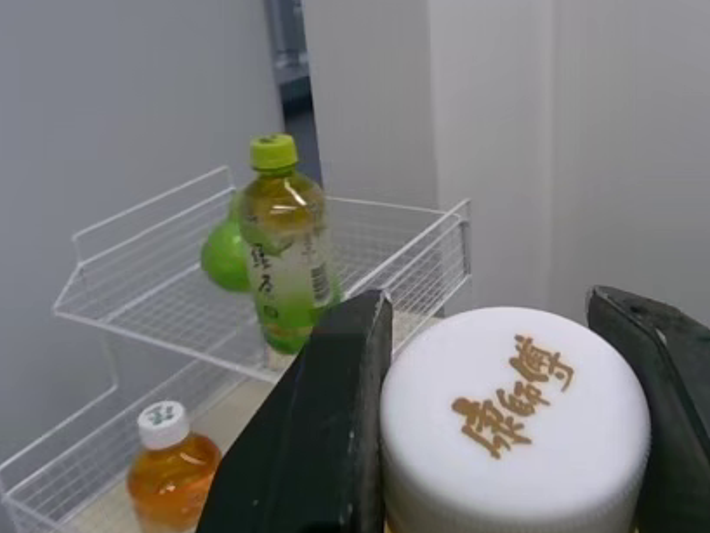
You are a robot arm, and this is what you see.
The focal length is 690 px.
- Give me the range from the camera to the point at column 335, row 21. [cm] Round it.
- roughly 91 cm
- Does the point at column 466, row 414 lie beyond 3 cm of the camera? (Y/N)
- Y
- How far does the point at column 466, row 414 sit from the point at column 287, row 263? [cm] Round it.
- roughly 40 cm
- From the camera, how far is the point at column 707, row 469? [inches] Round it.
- roughly 2 in
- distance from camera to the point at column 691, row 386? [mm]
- roughly 67 mm
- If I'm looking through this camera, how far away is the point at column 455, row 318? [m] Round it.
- roughly 0.09 m
